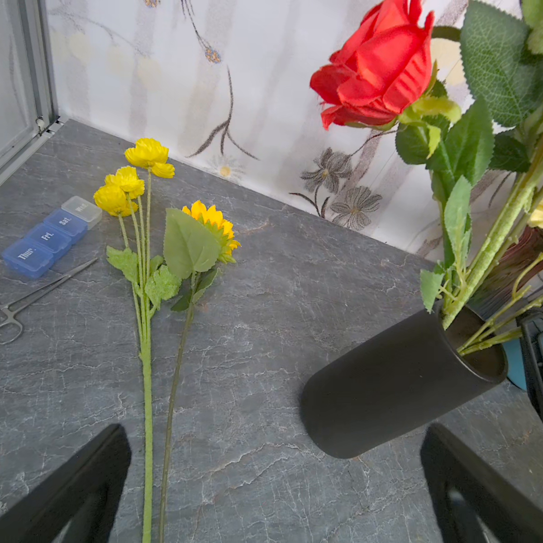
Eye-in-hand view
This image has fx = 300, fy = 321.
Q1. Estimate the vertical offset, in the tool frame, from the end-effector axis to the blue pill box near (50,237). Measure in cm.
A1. down 4.0

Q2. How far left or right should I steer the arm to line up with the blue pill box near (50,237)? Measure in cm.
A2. left 25.3

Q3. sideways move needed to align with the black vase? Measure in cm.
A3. right 10.3

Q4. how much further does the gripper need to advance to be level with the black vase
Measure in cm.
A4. 12.6

